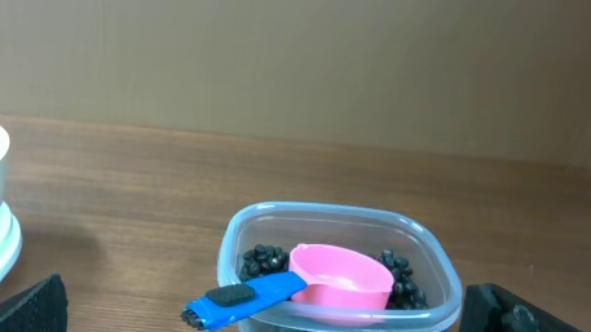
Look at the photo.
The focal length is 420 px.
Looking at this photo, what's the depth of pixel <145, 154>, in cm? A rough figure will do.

54cm

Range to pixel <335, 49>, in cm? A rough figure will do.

58cm

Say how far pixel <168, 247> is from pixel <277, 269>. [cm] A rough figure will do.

12cm

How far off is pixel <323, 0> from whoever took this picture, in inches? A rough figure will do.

22in

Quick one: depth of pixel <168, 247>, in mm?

388mm

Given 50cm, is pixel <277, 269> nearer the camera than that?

yep

